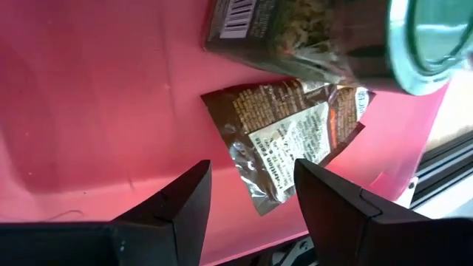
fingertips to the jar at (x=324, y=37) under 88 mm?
yes
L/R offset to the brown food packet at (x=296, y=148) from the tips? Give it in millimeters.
right by 30
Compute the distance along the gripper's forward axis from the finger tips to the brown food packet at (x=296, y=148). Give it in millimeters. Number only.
52
